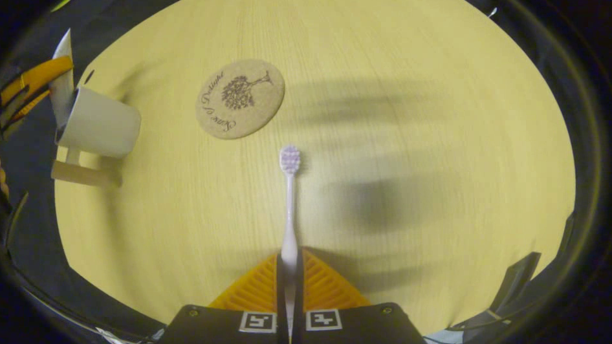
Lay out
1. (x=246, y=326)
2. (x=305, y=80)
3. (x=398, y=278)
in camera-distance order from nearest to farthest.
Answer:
1. (x=246, y=326)
2. (x=398, y=278)
3. (x=305, y=80)

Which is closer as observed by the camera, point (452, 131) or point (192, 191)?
point (452, 131)

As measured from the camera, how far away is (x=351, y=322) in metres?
0.064

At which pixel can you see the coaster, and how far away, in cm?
(240,97), 20.0 cm

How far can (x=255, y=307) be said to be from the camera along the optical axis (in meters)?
0.079

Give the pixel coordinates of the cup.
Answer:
[99, 125]

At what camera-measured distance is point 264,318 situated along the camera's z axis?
67 mm

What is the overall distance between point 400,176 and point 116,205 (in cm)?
36.6

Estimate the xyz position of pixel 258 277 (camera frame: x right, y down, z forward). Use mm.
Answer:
(-27, 71, 110)

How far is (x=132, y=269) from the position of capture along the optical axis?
200 mm

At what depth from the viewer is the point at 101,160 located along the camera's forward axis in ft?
0.816

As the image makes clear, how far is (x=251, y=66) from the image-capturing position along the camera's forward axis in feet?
0.674

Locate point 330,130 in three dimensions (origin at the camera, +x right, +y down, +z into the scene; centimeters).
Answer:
(2.1, -4.1, 17.9)

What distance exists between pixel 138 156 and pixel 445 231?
362 millimetres

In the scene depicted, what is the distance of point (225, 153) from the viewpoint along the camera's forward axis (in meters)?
0.195

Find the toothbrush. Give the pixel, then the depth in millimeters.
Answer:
[290, 205], 165 millimeters

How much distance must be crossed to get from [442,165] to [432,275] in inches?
4.27

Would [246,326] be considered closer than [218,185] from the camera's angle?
Yes

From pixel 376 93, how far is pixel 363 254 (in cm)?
15.8

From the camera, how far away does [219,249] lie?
18.0cm
